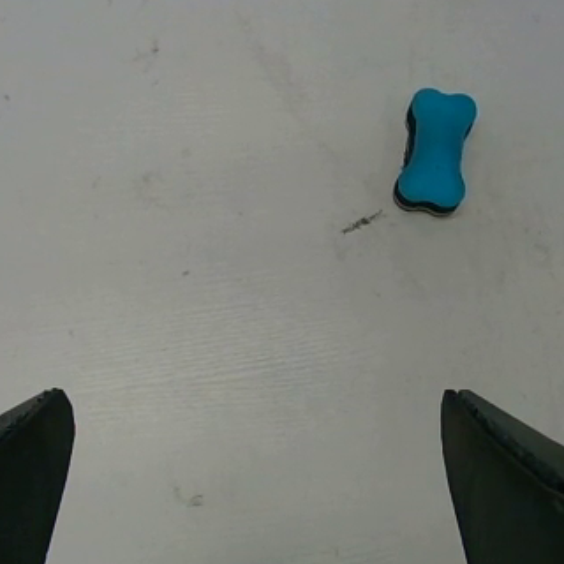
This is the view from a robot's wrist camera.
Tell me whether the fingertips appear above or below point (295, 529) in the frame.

above

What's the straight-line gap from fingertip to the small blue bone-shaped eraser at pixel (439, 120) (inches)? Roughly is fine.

12

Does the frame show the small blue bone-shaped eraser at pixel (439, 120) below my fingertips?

no

